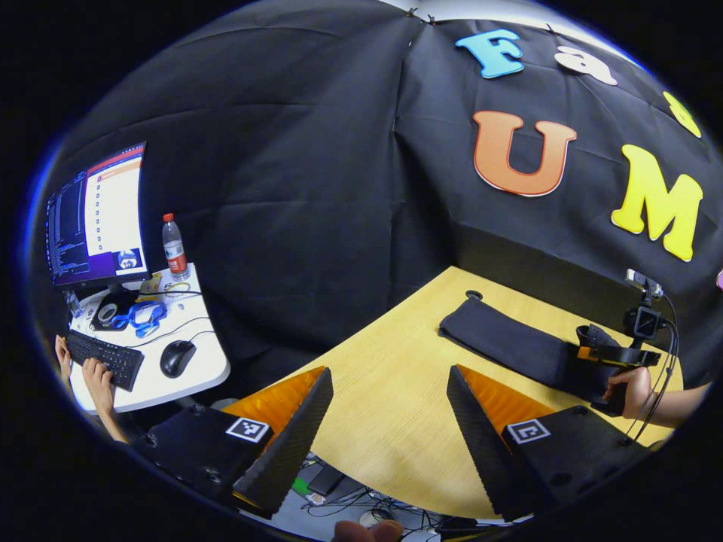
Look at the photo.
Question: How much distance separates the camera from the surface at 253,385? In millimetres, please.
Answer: I'd estimate 915 mm.

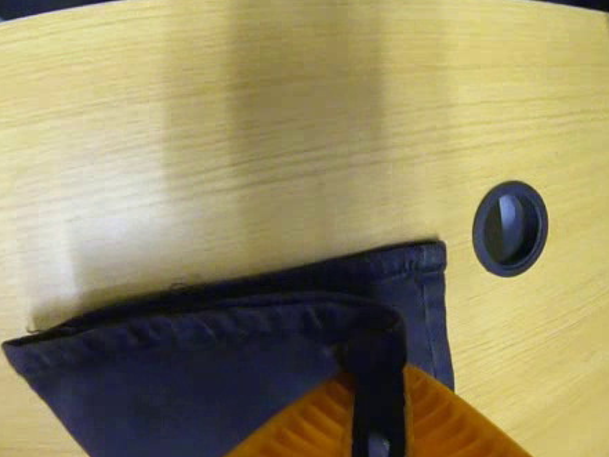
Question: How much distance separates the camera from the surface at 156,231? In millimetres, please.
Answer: I'd estimate 169 mm.

